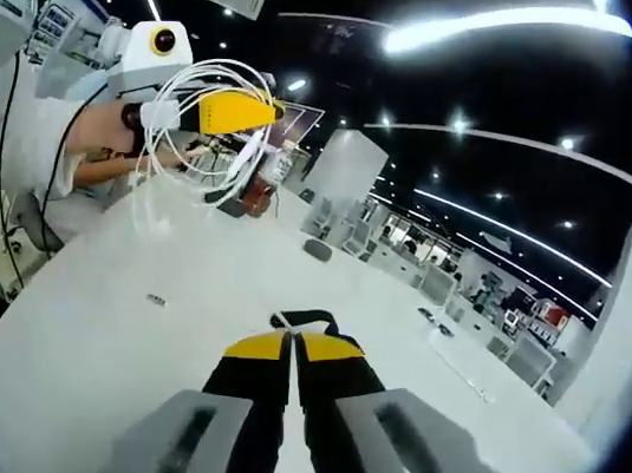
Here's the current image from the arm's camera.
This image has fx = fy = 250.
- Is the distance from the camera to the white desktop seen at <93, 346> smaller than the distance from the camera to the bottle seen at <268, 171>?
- yes
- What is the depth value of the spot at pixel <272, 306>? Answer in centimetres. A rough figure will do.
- about 27 centimetres
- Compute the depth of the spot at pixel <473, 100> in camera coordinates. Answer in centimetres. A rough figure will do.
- about 219 centimetres
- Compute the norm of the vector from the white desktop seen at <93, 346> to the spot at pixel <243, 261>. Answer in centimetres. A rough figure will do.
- about 25 centimetres
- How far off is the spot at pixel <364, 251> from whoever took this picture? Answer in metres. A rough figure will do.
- about 3.45 metres
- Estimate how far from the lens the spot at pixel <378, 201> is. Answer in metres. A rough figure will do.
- about 5.73 metres
